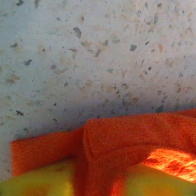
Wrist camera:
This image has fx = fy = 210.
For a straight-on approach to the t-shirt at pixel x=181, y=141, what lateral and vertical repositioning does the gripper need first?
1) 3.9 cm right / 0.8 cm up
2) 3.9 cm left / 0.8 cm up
1)
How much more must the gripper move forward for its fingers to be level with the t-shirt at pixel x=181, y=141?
1.0 cm
